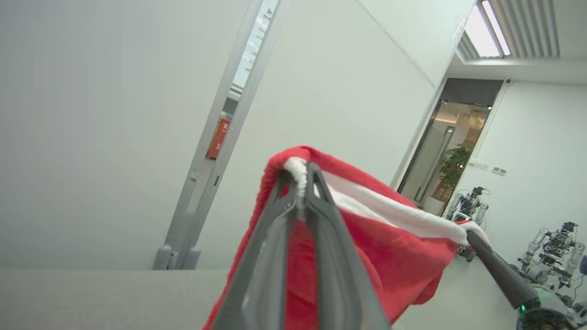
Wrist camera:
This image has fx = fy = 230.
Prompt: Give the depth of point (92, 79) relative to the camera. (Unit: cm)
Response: 49.3 centimeters or so.

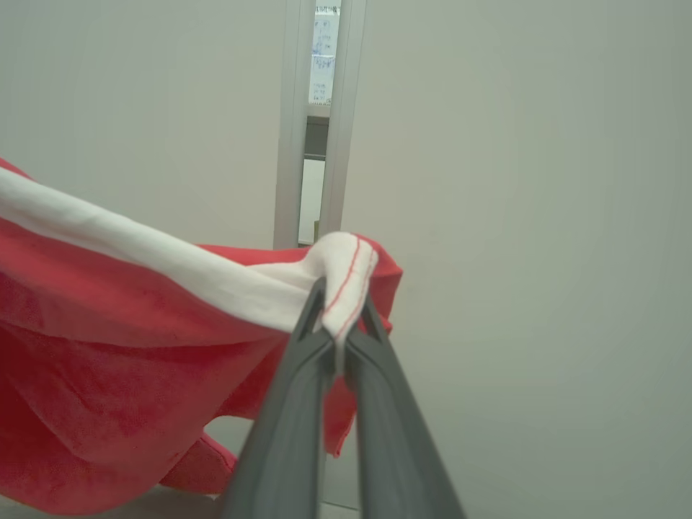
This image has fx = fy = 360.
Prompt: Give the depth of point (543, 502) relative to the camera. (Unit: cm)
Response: 59.5 centimeters or so.

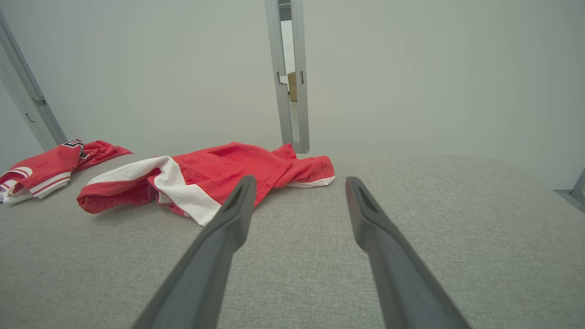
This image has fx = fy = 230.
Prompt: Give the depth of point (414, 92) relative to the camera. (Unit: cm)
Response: 65.0 centimeters or so.

